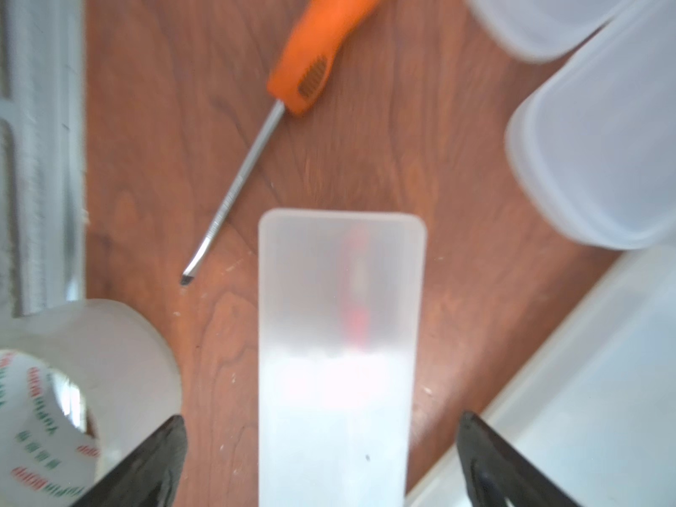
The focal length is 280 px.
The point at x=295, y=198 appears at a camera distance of 0.145 m.
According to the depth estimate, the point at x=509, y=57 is 0.132 m from the camera.
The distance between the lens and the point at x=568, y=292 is 0.140 m.
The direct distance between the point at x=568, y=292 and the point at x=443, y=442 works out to 0.094 m.
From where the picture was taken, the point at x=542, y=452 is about 0.140 m away.
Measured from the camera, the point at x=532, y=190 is 0.134 m away.
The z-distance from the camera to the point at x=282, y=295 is 0.149 m.
